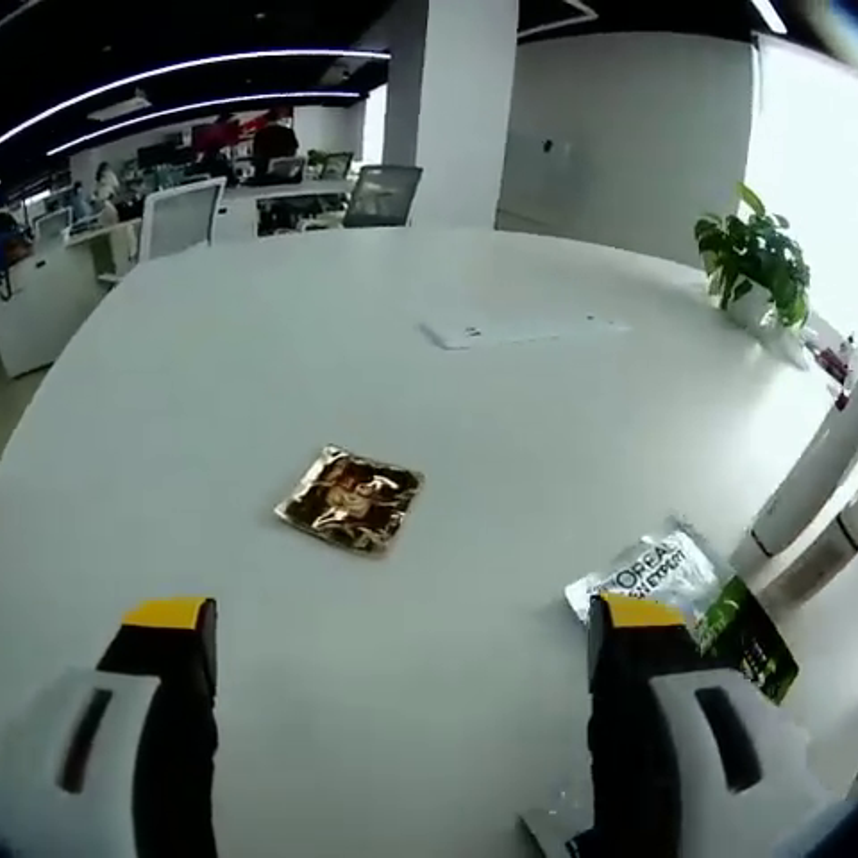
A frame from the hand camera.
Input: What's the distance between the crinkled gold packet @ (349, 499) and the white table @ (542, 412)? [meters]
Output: Approximately 0.162 m.
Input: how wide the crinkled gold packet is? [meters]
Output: Approximately 0.063 m.
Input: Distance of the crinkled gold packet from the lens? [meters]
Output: Approximately 0.202 m.
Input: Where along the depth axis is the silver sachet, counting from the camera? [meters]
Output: Approximately 0.163 m.
